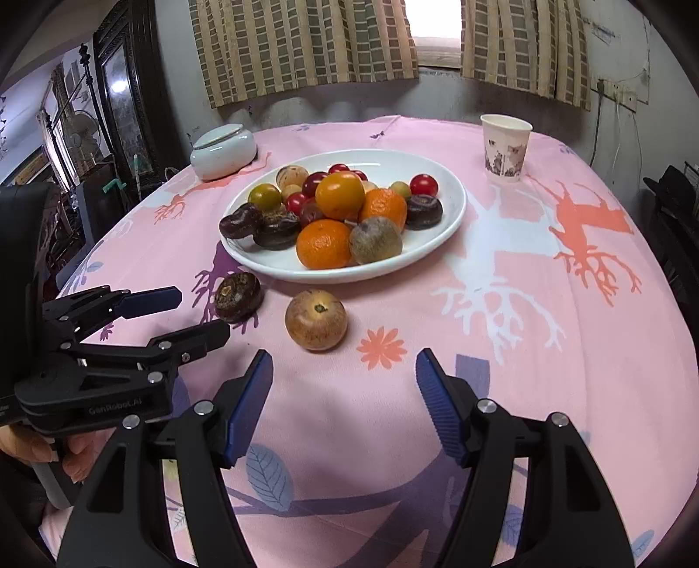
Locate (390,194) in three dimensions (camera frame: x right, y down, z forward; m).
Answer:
(0.037, -0.074, 0.209)

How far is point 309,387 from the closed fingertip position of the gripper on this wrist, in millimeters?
49

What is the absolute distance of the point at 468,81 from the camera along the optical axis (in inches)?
26.35

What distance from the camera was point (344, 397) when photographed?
154 millimetres

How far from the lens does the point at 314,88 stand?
86.9cm

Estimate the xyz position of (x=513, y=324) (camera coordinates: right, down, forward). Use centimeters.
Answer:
(11.9, 2.8, 16.4)

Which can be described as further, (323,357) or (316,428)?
(323,357)

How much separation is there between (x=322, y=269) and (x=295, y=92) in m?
1.073

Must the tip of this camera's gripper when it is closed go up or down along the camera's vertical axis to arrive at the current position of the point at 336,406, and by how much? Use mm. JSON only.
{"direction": "down", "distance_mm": 36}

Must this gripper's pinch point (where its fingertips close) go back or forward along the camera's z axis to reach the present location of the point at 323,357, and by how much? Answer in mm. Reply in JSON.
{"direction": "forward", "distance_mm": 46}

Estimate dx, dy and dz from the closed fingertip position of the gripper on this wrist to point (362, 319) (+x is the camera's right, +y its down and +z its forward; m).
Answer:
(0.011, -0.012, 0.063)

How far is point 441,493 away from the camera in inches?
4.07

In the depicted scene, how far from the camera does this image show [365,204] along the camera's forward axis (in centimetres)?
21.0

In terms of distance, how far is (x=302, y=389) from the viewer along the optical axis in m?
0.161

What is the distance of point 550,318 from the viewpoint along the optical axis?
15.7 cm

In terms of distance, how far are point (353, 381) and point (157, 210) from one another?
1.558ft

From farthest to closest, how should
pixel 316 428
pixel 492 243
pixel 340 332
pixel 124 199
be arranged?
pixel 124 199
pixel 492 243
pixel 340 332
pixel 316 428

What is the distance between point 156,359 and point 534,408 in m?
0.211

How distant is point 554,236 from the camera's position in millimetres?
209

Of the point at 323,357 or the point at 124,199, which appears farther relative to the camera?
the point at 124,199

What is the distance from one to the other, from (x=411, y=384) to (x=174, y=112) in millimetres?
1715

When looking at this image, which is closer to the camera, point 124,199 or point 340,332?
point 340,332

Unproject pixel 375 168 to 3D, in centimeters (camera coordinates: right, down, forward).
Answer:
(4.0, -15.5, 33.1)

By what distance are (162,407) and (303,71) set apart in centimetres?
103.9

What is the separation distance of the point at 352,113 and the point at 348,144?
0.651 m

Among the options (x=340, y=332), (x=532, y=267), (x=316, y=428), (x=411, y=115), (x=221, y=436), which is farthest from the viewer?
(x=411, y=115)

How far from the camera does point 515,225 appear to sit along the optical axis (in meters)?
0.232
